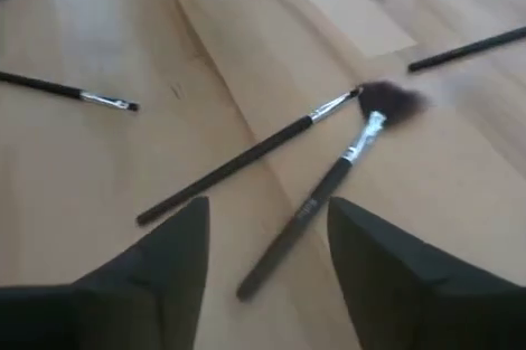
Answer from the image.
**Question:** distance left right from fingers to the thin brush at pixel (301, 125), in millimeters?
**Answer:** 24 millimeters to the right

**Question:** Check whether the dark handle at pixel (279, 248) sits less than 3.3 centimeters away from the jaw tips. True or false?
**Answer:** false

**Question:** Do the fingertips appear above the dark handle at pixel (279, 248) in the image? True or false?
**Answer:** true

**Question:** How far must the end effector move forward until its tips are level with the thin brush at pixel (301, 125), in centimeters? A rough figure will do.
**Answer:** around 10 centimeters

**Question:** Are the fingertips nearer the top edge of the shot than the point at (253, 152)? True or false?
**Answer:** false

